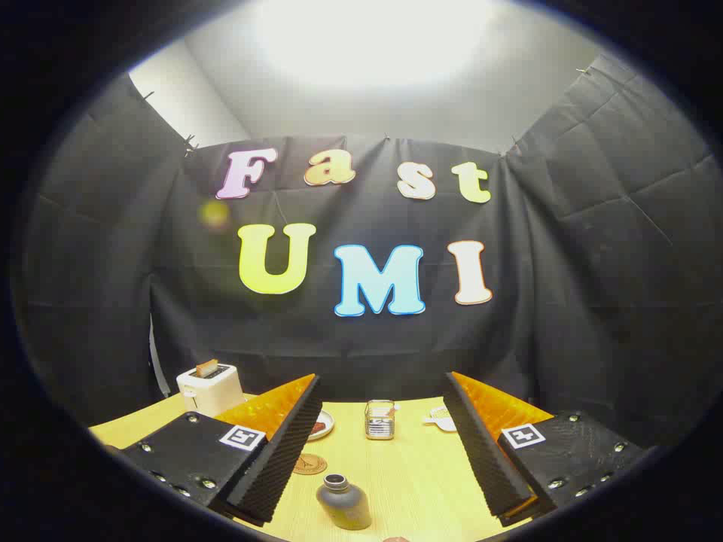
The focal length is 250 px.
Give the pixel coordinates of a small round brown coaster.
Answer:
(309, 464)

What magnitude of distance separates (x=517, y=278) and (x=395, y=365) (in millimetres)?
621

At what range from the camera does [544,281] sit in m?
0.729

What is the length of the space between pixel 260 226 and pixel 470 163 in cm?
103.4

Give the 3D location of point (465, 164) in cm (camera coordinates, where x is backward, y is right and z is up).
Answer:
(-102.7, 49.2, 60.8)

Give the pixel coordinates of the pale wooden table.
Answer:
(415, 481)

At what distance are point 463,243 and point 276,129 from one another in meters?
2.481

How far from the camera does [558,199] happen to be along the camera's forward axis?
675mm

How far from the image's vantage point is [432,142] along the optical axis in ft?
3.463

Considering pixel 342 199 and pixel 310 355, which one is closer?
pixel 310 355

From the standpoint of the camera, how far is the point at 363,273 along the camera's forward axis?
0.897 meters

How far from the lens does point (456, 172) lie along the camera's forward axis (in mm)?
1014

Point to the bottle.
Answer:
(345, 503)

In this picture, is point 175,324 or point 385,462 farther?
point 175,324

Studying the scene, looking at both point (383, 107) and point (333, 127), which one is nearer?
point (383, 107)

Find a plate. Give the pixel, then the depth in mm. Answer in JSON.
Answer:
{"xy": [321, 424], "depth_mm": 522}

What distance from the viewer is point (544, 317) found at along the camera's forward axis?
0.701m

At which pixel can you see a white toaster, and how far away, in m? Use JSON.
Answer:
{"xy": [210, 388], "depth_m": 0.472}

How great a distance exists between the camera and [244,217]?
0.978 m

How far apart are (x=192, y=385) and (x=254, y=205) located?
0.858 metres

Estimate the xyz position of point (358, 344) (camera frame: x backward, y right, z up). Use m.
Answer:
(-0.838, -0.015, -0.297)

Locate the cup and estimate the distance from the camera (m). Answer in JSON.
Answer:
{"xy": [379, 419], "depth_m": 0.489}

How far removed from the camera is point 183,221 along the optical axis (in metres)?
0.978
